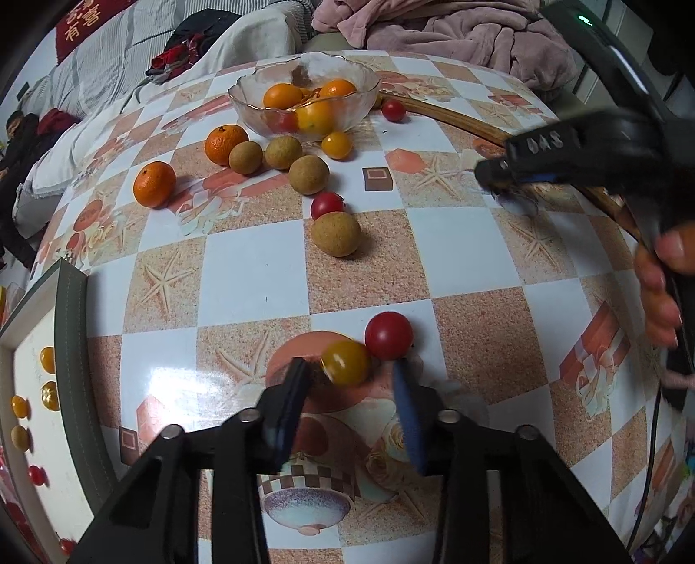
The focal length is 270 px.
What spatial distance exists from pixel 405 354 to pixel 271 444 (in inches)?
2.91

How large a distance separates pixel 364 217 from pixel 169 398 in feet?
0.522

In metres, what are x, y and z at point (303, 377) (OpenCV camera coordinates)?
(-0.019, 0.033, 0.105)

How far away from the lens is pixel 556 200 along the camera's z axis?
17.9 centimetres

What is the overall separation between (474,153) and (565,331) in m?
0.165

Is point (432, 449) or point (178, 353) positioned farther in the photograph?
point (178, 353)

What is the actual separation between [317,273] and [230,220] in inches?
2.94

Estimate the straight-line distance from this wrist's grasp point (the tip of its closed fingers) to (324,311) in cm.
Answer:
3.1

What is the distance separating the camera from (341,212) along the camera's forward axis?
0.137 metres

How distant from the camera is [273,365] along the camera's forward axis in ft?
0.414

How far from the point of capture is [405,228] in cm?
15.8

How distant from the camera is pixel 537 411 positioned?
115 mm

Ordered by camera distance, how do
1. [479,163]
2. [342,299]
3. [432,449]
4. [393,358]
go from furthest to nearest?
[479,163] > [342,299] > [393,358] > [432,449]

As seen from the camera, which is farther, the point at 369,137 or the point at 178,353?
the point at 369,137

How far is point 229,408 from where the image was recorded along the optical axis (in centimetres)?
11.7

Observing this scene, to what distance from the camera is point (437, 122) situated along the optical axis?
212 millimetres

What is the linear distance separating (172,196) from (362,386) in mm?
203

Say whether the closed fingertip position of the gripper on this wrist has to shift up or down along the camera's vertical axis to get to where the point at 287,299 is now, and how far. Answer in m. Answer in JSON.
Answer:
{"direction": "up", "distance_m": 0.033}

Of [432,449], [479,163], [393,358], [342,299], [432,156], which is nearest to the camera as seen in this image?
[432,449]

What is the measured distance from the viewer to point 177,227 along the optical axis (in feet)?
0.524

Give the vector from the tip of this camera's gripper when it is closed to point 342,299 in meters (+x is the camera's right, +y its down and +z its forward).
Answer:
(-0.004, -0.033, 0.010)

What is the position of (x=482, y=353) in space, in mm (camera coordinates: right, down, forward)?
(71, 31, 129)

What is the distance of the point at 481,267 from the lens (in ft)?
0.489

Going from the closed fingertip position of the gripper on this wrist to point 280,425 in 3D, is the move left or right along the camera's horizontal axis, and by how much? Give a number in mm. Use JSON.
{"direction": "left", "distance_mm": 21}

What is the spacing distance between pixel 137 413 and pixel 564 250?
0.316 m

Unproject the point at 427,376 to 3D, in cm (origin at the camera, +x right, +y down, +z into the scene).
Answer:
(3.8, 4.0, 12.5)
